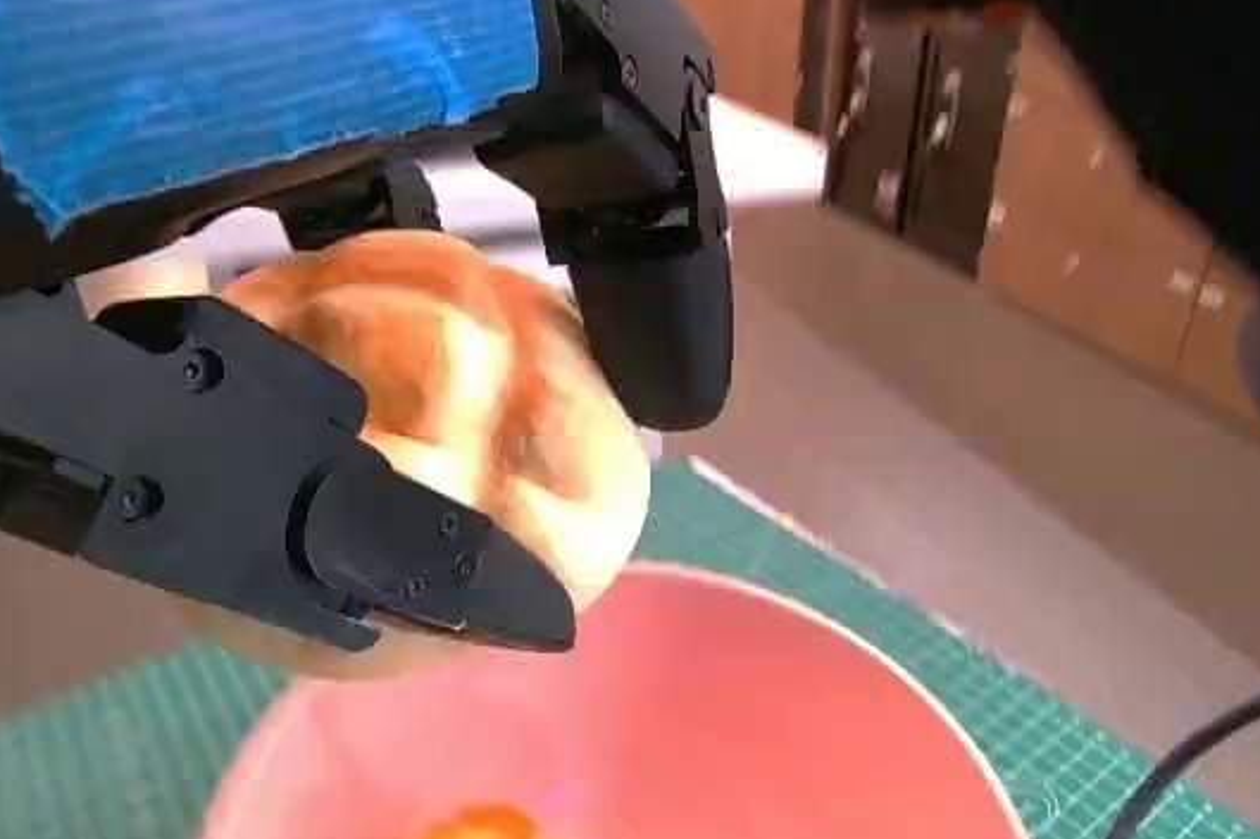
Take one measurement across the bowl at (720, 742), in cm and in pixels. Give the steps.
Actual size ≈ 18.9 cm
Edge pixels: (244, 748), (972, 748)
Size in pixels = 972 − 244 = 728 px
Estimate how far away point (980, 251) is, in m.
2.55
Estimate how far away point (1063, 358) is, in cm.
217.4
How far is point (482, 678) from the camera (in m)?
0.30
